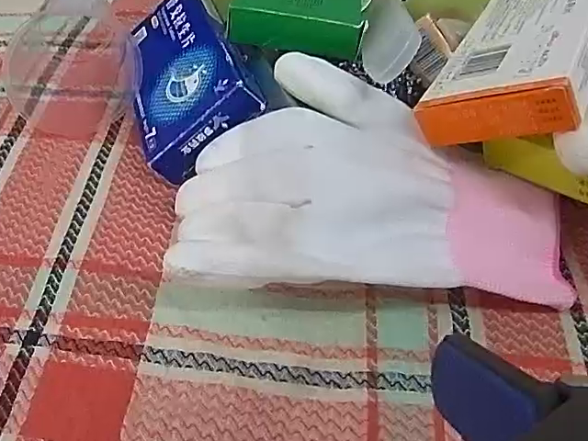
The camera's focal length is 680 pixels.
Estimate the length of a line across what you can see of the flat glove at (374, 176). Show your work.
Physical size ≈ 14.2 cm
Opposite edges: (195, 163), (541, 190)
Size in pixels = √((541 − 195)² + (190 − 163)²) = 347 px
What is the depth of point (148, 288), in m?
0.256
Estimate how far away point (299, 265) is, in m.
0.220
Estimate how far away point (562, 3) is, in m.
0.260
